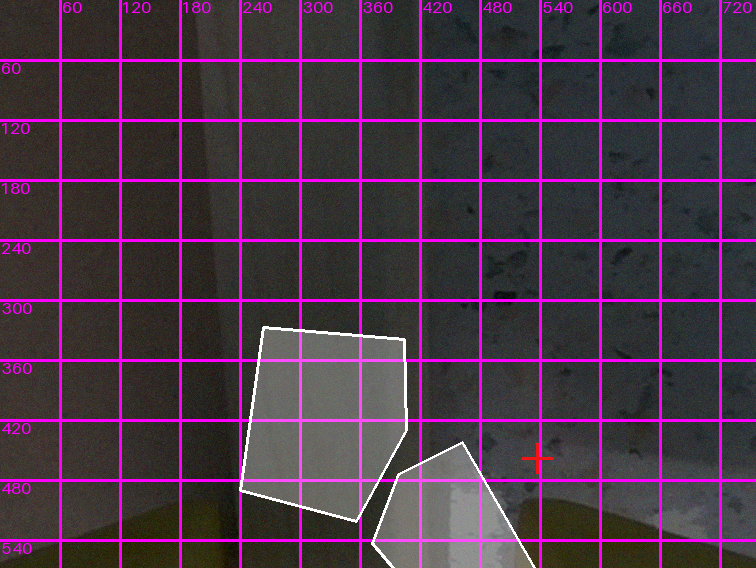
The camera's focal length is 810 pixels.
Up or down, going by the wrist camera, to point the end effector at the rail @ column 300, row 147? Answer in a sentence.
To aim directly at the rail @ column 300, row 147, the end effector must shift, in its own camera frame, up.
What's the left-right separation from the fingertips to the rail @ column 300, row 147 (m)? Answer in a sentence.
Lining my fingers up with the rail @ column 300, row 147 takes a sideways move of 0.007 m left.
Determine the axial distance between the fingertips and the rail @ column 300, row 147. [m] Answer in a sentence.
The approach depth from the fingertips to the rail @ column 300, row 147 is about 0.008 m.
